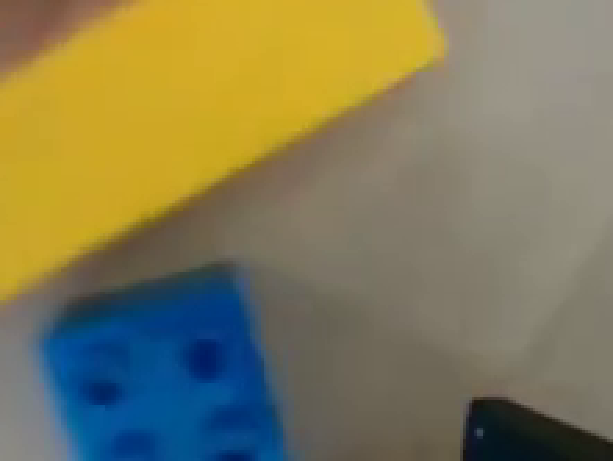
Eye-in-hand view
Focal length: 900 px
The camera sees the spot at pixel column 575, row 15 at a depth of 14.4 cm.
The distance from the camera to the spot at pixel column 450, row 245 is 14.6 cm.
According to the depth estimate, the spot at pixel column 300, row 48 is 11.6 cm from the camera.
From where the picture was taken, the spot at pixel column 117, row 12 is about 11.2 cm away.
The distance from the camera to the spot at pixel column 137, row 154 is 11.3 cm.
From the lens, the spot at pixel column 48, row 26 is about 13.0 cm away.
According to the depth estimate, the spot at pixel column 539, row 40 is 14.3 cm from the camera.
